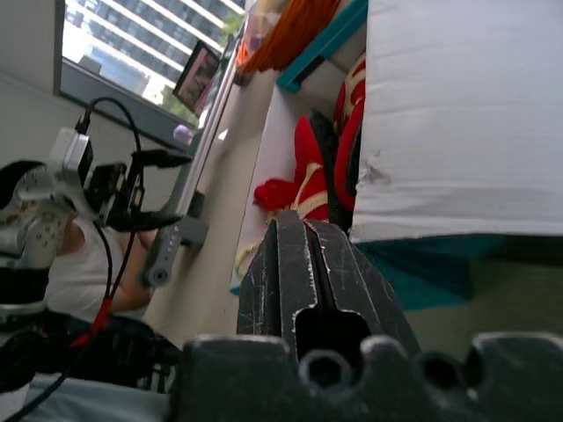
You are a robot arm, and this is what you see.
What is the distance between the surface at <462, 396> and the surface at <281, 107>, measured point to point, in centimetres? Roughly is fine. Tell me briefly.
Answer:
The real-world distance between the surface at <462, 396> and the surface at <281, 107> is approximately 31 cm.
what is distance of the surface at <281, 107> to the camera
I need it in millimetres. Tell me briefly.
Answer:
The estimated depth of the surface at <281, 107> from the camera is 332 mm.
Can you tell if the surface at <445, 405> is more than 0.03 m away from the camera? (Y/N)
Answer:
Y
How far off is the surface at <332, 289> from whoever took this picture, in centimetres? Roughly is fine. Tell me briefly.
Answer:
The surface at <332, 289> is at a depth of 7 cm.
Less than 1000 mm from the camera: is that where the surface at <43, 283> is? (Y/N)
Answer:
Y
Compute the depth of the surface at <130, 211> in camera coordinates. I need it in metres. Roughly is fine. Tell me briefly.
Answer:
From the viewpoint of this photo, the surface at <130, 211> is 0.42 m away.
